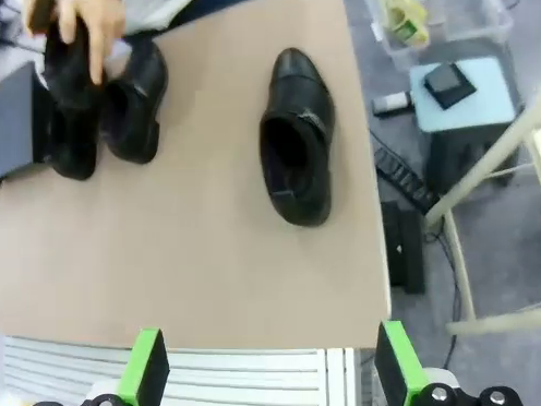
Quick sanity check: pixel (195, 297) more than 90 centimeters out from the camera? No.
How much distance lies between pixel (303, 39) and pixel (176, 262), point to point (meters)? 0.409 meters.
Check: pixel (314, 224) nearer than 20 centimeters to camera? No.
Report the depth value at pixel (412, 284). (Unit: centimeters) 127.5 centimeters.
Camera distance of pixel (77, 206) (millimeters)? 719 millimeters.
